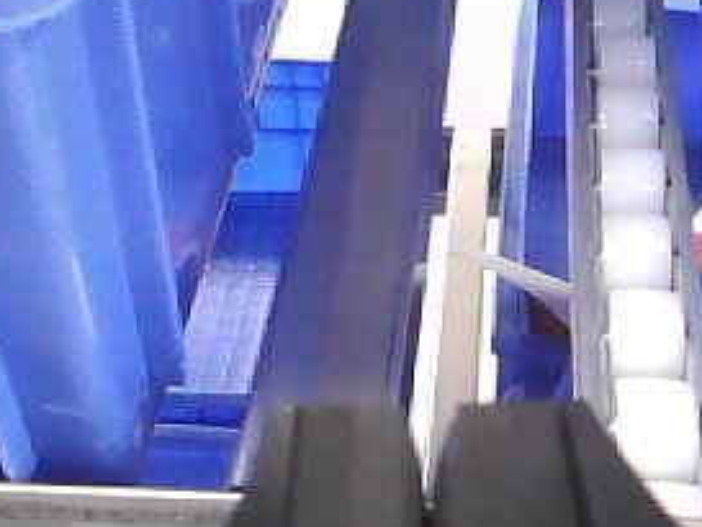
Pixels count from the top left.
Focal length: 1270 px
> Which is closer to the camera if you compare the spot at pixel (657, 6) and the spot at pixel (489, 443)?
Measured from the camera, the closer of the spot at pixel (657, 6) and the spot at pixel (489, 443) is the spot at pixel (489, 443).
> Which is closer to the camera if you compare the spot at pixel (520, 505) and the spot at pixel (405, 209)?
Measured from the camera, the closer of the spot at pixel (520, 505) and the spot at pixel (405, 209) is the spot at pixel (520, 505).
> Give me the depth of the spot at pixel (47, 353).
Seen from the camera, the spot at pixel (47, 353) lies at a depth of 31.6 cm.
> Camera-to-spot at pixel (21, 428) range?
The spot at pixel (21, 428) appears at a camera distance of 33.4 cm.
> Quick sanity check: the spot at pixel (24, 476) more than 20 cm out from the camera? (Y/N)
Y.
